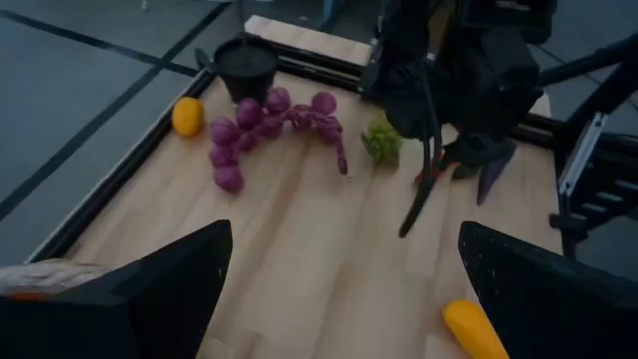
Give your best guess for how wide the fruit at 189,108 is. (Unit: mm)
Approx. 54 mm.
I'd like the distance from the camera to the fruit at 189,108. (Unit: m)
Approx. 0.589 m.
